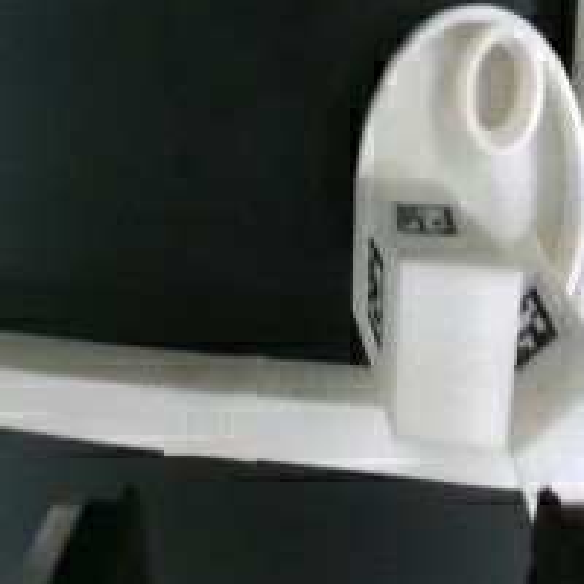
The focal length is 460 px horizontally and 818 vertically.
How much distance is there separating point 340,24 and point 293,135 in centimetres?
3.9

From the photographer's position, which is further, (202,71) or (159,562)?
(159,562)

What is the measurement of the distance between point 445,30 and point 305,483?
15.9 centimetres

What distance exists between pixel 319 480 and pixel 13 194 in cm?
20.0

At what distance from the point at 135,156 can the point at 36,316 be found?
0.087 metres

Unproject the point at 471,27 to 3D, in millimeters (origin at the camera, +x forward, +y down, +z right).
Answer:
(202, -66, 79)

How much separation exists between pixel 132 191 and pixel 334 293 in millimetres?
117

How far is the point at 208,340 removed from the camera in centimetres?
26.8

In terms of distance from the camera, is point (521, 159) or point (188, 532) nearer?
point (521, 159)

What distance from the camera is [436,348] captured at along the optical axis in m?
0.142

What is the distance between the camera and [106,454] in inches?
11.45

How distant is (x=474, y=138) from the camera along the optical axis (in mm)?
199

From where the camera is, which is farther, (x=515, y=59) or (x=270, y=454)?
(x=270, y=454)

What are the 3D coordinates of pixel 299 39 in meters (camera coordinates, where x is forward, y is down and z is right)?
(0.233, -0.072, 0.004)

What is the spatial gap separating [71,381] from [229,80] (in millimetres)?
123

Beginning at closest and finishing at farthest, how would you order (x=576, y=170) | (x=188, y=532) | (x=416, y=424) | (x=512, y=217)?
(x=416, y=424) < (x=576, y=170) < (x=512, y=217) < (x=188, y=532)

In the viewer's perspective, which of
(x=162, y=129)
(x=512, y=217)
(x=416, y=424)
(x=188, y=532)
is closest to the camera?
(x=416, y=424)

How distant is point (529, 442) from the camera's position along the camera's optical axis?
6.09 inches

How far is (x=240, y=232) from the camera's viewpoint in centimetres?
25.5

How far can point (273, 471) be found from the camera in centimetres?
27.5

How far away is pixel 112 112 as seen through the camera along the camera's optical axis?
255mm

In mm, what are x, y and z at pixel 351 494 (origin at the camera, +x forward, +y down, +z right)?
(270, 67, 35)

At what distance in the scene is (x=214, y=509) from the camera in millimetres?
286
